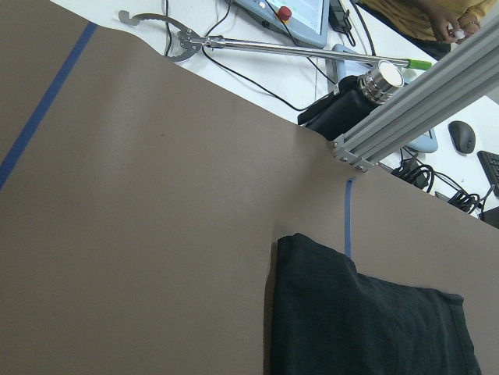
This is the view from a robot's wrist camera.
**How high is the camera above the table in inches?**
13.8

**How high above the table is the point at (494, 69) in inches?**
9.0

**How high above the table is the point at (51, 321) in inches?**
0.0

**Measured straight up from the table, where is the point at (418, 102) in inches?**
5.8

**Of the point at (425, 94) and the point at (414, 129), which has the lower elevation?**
point at (414, 129)

